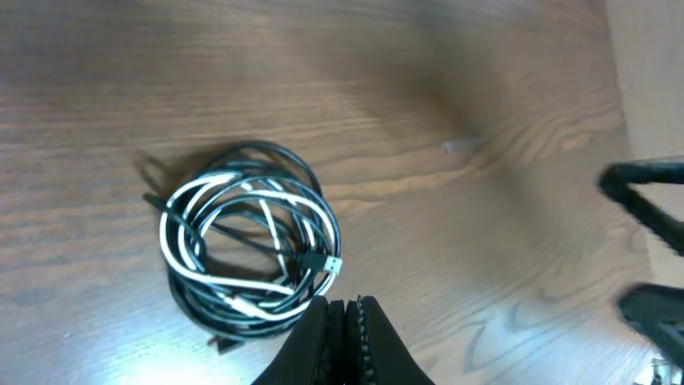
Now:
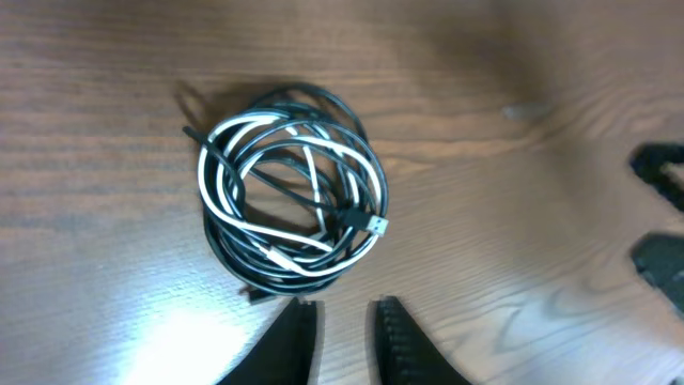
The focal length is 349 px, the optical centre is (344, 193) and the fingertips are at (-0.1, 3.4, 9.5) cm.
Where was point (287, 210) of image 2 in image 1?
[249, 259]
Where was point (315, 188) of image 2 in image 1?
[274, 236]
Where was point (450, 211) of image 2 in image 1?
[404, 242]
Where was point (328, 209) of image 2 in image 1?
[288, 254]
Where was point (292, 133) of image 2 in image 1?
[247, 188]
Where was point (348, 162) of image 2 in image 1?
[302, 209]
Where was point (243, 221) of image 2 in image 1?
[206, 275]
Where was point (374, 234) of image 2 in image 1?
[331, 273]
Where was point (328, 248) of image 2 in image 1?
[290, 291]
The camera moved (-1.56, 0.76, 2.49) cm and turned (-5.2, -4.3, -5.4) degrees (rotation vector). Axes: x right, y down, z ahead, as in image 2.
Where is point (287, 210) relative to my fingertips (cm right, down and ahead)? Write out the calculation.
In image 1: (249, 259)
Lens distortion: small
With the camera's turn undone = (249, 259) rotated by (5.2, 4.3, 5.4) degrees = (273, 218)
Shift in x = 273 - 287 = -14 px
Pixels from centre = 273 - 344 = -71 px
Depth = (focal length * move right - pixels from centre * move ahead) / shift = (349 * (-1.56) - (-71) * 2.49) / (-14) = (-544.44 - (-176.79)) / (-14) = -367.65 / (-14) = 26.3 cm
Right of the camera = (x - centre x) * depth / focal length = (287 - 344) * 26.3 / 349 = -4.3 cm
Down from the camera = (y - centre y) * depth / focal length = (210 - 193) * 26.3 / 349 = 1.3 cm
From the fingertips = (right, down, depth) - fingertips = (-4.3, 1.3, 26.3) - (-0.1, 3.4, 9.5) = (-4.2, -2.1, 16.8) cm
Is that point where the fingertips would close? no
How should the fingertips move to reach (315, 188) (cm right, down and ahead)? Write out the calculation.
In image 1: (274, 236)
Lens distortion: small
With the camera's turn undone = (274, 236) rotated by (5.2, 4.3, 5.4) degrees = (299, 198)
Shift in x = 299 - 315 = -16 px
Pixels from centre = 299 - 344 = -45 px
Depth = (focal length * move right - pixels from centre * move ahead) / shift = (349 * (-1.56) - (-45) * 2.49) / (-16) = (-544.44 - (-112.05)) / (-16) = -432.39 / (-16) = 27.0 cm
Right of the camera = (x - centre x) * depth / focal length = (315 - 344) * 27.0 / 349 = -2.2 cm
Down from the camera = (y - centre y) * depth / focal length = (188 - 193) * 27.0 / 349 = -0.4 cm
From the fingertips = (right, down, depth) - fingertips = (-2.2, -0.4, 27.0) - (-0.1, 3.4, 9.5) = (-2.1, -3.8, 17.5) cm
Is that point where the fingertips would close? no
